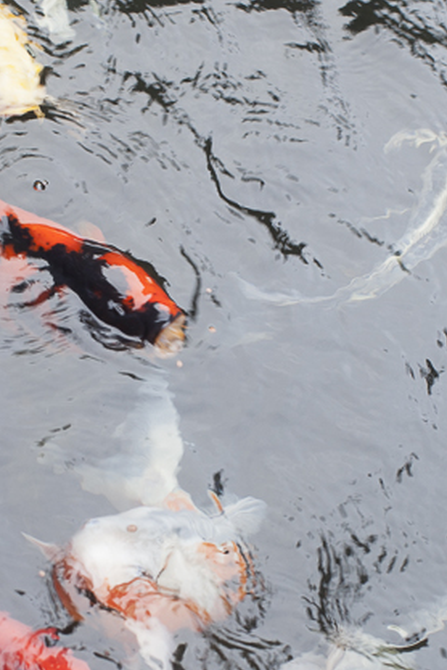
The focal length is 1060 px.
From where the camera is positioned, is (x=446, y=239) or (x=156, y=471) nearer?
(x=156, y=471)

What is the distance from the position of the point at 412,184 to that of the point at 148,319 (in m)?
1.64

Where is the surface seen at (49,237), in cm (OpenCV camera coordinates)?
(-79, -44, 482)

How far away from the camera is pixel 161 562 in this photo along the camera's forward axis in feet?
13.5

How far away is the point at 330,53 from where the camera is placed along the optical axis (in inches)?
235

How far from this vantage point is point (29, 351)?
15.2 feet

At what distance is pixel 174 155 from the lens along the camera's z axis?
5.39 metres

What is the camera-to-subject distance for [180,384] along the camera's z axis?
4.63 metres

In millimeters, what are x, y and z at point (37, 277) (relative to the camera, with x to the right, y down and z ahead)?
(-840, -253, 4771)

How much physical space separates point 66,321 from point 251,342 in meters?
0.84

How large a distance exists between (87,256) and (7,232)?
39cm

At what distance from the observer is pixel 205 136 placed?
5.48m

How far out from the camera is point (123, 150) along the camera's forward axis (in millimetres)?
5363

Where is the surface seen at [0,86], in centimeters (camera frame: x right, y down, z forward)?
(-112, -123, 536)

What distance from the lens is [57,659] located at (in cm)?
375

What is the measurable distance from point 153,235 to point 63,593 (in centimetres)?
186

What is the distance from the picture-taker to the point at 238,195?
17.4 feet

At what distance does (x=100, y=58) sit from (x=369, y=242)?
1.73 metres

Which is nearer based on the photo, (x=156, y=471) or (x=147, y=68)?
(x=156, y=471)

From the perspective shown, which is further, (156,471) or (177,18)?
(177,18)

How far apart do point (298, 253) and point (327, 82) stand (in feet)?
3.83
